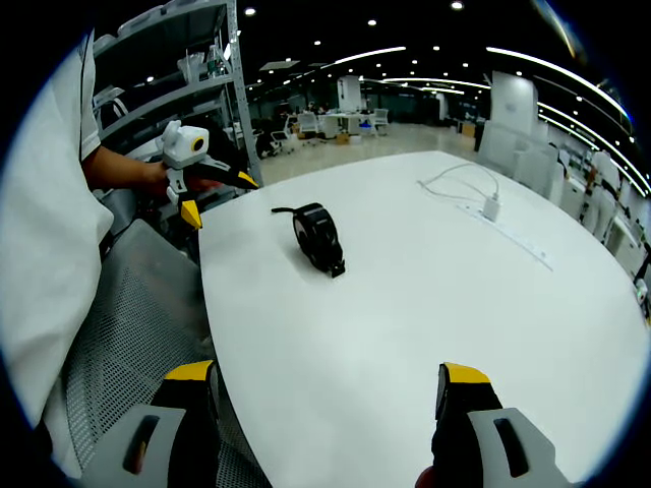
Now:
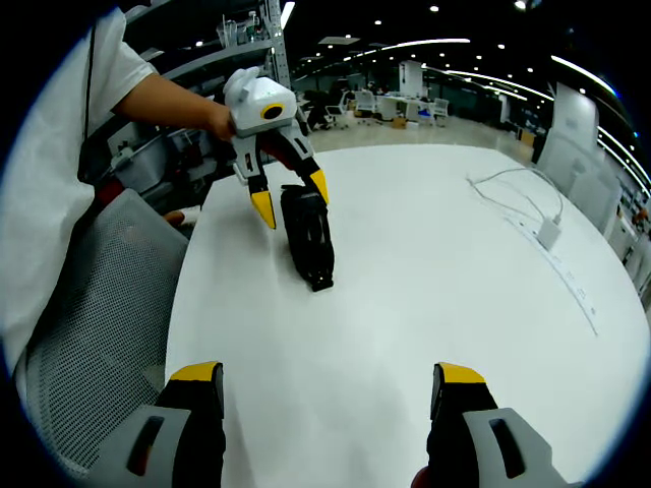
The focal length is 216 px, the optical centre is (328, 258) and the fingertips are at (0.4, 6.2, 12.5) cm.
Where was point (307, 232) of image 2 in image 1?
[326, 234]
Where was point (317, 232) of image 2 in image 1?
[332, 234]
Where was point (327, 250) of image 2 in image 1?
[337, 247]
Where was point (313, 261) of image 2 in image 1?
[329, 255]
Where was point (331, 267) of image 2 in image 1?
[341, 259]
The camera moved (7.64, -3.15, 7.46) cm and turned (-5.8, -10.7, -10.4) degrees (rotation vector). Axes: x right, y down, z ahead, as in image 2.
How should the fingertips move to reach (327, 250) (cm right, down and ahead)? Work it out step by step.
Match in image 1: (337, 247)
Lens distortion: small
With the camera's turn undone = (337, 247) rotated by (5.8, 10.7, 10.4) degrees = (382, 230)
Parallax in x = 382 - 327 = 55 px
Pixels from centre = 382 - 328 = 54 px
Depth = (focal length * move right - pixels from centre * move ahead) / parallax = (216 * 7.64 - 54 * 7.46) / 55 = (1650.24 - 402.84) / 55 = 1247.4 / 55 = 22.7 cm
Right of the camera = (x - centre x) * depth / focal length = (327 - 328) * 22.7 / 216 = -0.1 cm
Down from the camera = (y - centre y) * depth / focal length = (250 - 258) * 22.7 / 216 = -0.8 cm
Offset = (right, down, depth) - fingertips = (-0.1, -0.8, 22.7) - (0.4, 6.2, 12.5) = (-0.5, -7.0, 10.2) cm
Between the fingers? no
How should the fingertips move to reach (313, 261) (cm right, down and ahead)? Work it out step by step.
Match in image 1: (329, 255)
Lens distortion: small
With the camera's turn undone = (329, 255) rotated by (5.8, 10.7, 10.4) degrees = (372, 237)
Parallax in x = 372 - 313 = 59 px
Pixels from centre = 372 - 328 = 44 px
Depth = (focal length * move right - pixels from centre * move ahead) / parallax = (216 * 7.64 - 44 * 7.46) / 59 = (1650.24 - 328.24) / 59 = 1322 / 59 = 22.4 cm
Right of the camera = (x - centre x) * depth / focal length = (313 - 328) * 22.4 / 216 = -1.6 cm
Down from the camera = (y - centre y) * depth / focal length = (261 - 258) * 22.4 / 216 = 0.3 cm
Offset = (right, down, depth) - fingertips = (-1.6, 0.3, 22.4) - (0.4, 6.2, 12.5) = (-2.0, -5.9, 9.9) cm
Between the fingers? no
